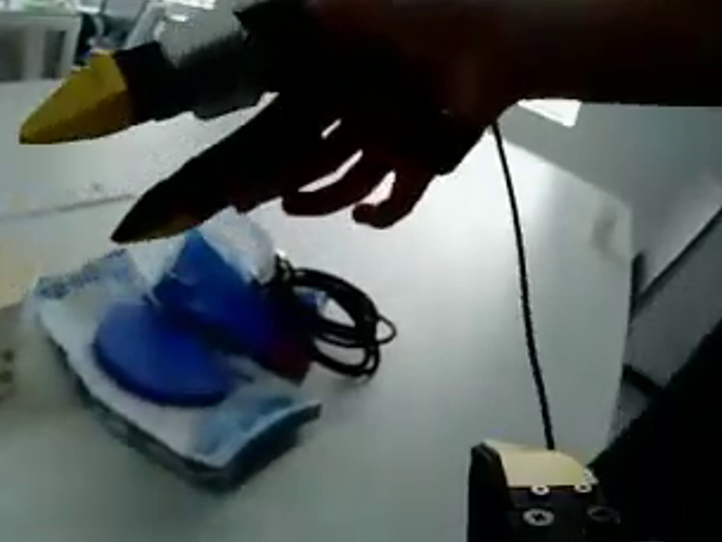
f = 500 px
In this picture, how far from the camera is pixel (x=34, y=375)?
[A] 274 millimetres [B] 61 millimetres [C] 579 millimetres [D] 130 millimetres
[A]

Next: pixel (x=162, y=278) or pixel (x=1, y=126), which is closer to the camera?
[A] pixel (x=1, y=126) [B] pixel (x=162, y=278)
[B]

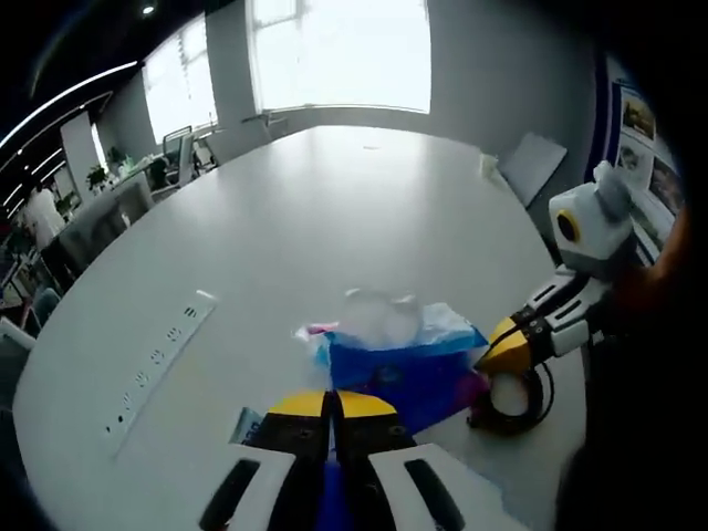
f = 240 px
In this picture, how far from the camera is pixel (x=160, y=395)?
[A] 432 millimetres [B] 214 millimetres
[B]

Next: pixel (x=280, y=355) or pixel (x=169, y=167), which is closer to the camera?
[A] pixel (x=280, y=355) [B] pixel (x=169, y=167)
[A]

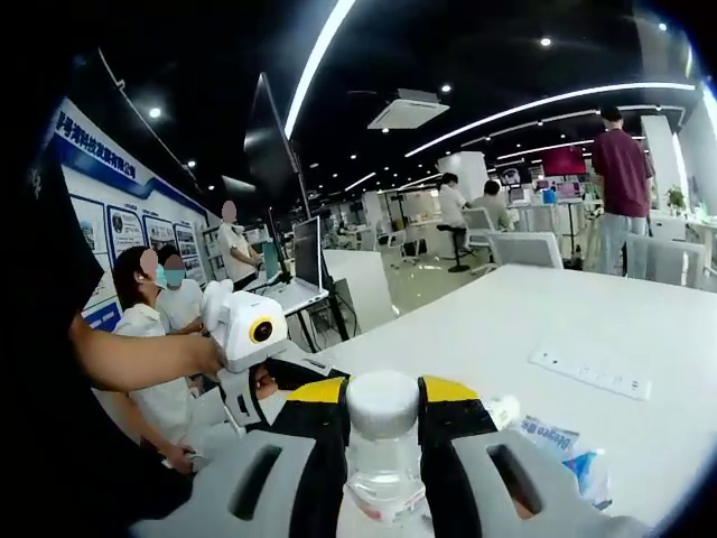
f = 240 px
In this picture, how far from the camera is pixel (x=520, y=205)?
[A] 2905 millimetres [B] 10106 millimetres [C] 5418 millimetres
[A]

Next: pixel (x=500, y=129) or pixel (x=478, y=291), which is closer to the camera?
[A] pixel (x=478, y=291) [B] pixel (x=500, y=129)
[A]

